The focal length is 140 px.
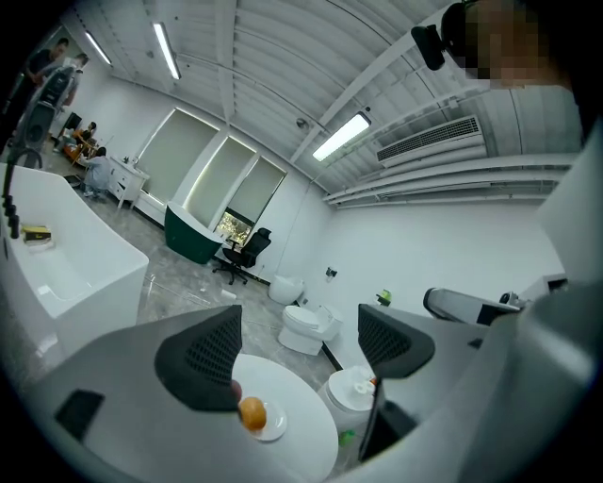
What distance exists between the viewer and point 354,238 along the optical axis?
2451mm

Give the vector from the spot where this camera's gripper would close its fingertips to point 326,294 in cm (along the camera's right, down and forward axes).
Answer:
(41.3, 89.7, 216.4)

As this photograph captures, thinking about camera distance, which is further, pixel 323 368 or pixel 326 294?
pixel 326 294

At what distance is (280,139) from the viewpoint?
2502 mm

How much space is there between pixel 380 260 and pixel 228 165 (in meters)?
3.35

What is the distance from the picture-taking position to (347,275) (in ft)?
6.99

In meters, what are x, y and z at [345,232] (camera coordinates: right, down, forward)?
(0.877, -0.116, 2.762)

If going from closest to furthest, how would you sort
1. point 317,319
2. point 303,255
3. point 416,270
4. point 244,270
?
point 416,270
point 317,319
point 244,270
point 303,255

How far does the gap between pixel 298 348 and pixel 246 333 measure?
64.0cm

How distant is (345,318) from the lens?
5.677 feet

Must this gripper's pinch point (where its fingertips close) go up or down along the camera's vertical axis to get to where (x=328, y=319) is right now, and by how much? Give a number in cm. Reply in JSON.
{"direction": "down", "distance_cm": 92.1}

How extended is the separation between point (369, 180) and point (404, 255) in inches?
50.61

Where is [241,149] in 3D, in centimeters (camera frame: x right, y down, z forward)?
(-131.6, -196.1, 270.4)

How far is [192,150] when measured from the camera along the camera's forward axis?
229.2cm

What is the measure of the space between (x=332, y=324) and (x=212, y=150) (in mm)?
3757

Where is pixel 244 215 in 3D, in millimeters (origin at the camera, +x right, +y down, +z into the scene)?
(-1229, -493, 2929)

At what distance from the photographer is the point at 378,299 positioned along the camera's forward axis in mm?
1446

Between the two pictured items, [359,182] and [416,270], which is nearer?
[416,270]

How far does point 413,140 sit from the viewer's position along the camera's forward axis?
1.09 m

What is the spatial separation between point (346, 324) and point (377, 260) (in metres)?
0.96

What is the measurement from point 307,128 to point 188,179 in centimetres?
253.6

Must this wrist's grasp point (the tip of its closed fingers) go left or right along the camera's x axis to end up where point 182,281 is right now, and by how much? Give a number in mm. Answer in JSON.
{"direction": "left", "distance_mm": 1490}

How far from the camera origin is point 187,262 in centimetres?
189.8

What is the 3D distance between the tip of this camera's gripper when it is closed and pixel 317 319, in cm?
181.2

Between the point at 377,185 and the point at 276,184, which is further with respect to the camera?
the point at 276,184

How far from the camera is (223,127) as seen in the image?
7.979 ft

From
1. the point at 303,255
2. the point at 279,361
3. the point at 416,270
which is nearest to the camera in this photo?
the point at 279,361
